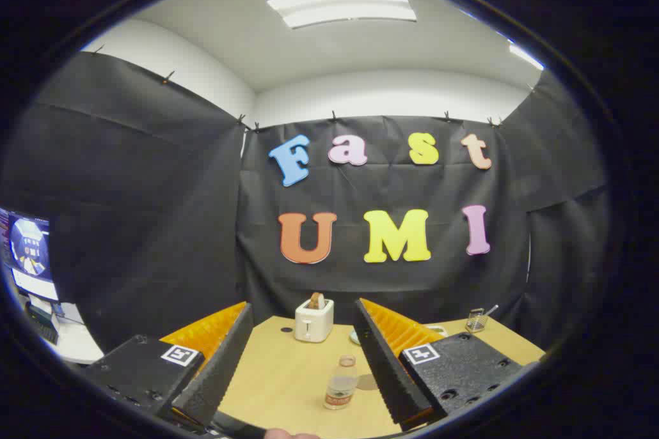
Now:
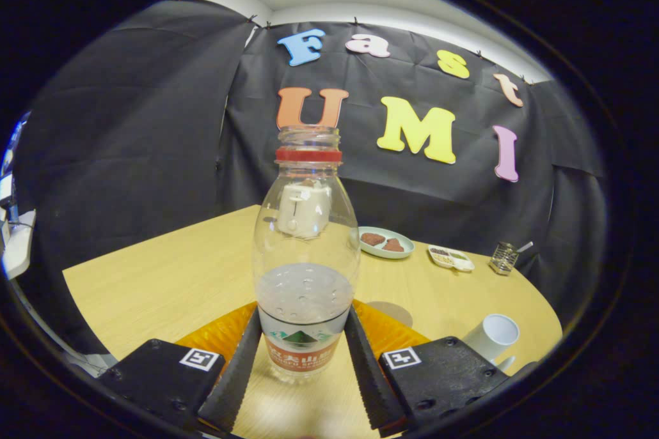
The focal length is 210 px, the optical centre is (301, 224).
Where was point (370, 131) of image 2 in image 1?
[357, 250]
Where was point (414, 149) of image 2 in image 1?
[395, 257]
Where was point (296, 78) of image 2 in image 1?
[291, 201]
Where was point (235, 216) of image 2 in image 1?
[259, 328]
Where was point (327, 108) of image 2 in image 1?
[320, 233]
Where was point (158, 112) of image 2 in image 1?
[179, 240]
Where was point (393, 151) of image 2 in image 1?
[377, 263]
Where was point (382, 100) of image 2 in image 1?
[365, 216]
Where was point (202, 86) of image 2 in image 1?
[212, 213]
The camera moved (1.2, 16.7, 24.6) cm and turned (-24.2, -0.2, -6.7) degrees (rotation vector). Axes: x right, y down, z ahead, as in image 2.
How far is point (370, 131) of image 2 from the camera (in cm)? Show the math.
In image 1: (357, 250)
Lens distortion: too large to triangulate
Depth ≈ 70.0 cm
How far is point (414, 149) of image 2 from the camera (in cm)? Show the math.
In image 1: (395, 257)
Lens distortion: too large to triangulate
Depth ≈ 67.6 cm
